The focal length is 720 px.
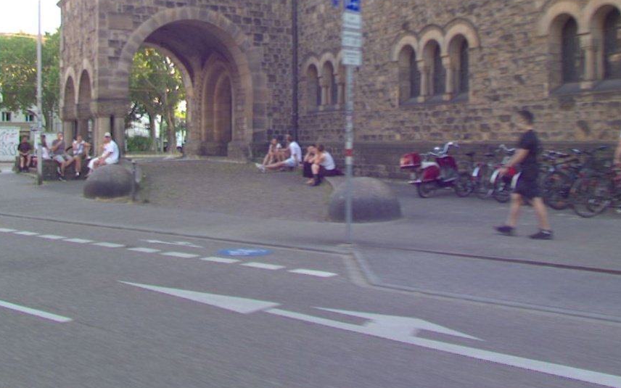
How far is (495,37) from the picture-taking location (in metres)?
17.0

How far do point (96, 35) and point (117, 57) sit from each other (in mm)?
982

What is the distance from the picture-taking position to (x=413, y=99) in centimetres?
2035

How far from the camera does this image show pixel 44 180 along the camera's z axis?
21.5 meters

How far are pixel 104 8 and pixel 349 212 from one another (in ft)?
49.7

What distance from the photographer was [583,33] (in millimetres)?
14967

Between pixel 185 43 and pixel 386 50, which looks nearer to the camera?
pixel 386 50

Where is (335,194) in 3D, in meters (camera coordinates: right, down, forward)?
(0.51, -0.01, 15.55)

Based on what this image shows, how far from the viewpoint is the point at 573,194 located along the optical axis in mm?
12133

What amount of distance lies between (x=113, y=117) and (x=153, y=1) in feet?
13.0

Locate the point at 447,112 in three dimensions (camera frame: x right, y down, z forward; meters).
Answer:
(3.42, -2.03, 18.60)

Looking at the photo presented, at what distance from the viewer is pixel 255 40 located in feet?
81.1

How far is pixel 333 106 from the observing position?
24088 millimetres

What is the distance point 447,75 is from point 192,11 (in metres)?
9.34

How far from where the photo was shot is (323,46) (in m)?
23.8

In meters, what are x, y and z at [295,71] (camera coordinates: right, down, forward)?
(-0.55, -4.21, 25.36)

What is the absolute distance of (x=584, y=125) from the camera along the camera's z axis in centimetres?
1505

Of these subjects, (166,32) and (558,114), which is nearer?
(558,114)

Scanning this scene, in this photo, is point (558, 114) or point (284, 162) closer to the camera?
point (558, 114)

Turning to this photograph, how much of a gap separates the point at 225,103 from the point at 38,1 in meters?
10.5

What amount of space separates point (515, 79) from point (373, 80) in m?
5.64

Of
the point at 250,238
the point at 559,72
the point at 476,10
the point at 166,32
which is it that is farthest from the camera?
the point at 166,32

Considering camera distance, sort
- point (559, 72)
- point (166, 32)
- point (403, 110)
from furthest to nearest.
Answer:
point (166, 32), point (403, 110), point (559, 72)
